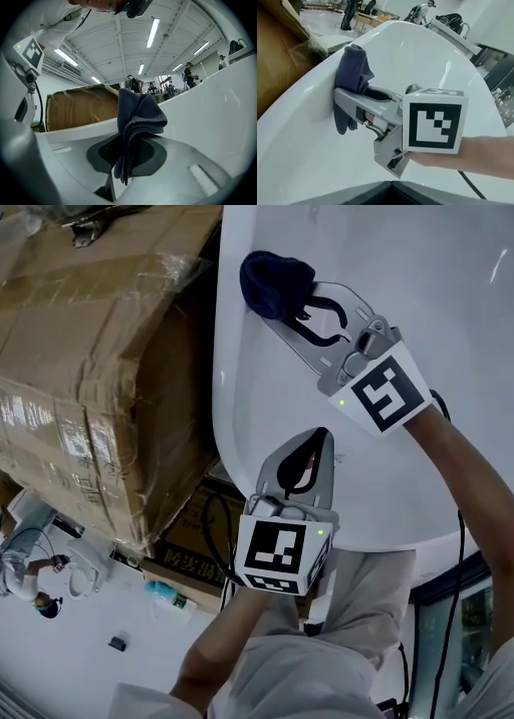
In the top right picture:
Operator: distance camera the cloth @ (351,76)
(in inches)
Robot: 7.4
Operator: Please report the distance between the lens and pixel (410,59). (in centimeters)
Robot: 80.4
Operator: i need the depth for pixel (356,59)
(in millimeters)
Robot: 179
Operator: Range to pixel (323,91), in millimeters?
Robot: 175
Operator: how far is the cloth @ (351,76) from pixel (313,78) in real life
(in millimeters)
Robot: 57
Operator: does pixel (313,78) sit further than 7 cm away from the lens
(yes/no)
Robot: Yes.
